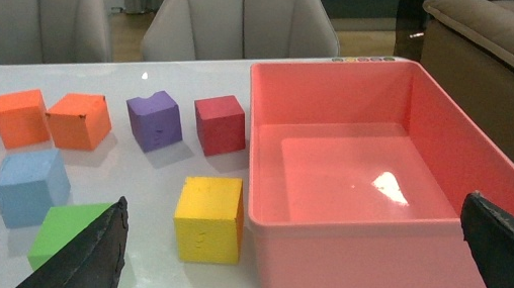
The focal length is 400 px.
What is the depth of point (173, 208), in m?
0.481
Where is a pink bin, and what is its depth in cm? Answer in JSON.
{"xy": [366, 248], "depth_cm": 32.6}
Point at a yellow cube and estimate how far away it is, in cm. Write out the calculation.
Location: (210, 220)
Edge pixels: (208, 177), (208, 263)
Size in pixels = 263 - 177 = 86 px
Real size ≈ 8.6 cm
Depth = focal length · real size / size in pixels = 400 · 8.6 / 86 = 40.0 cm
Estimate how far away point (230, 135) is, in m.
0.562
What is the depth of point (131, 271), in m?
0.404
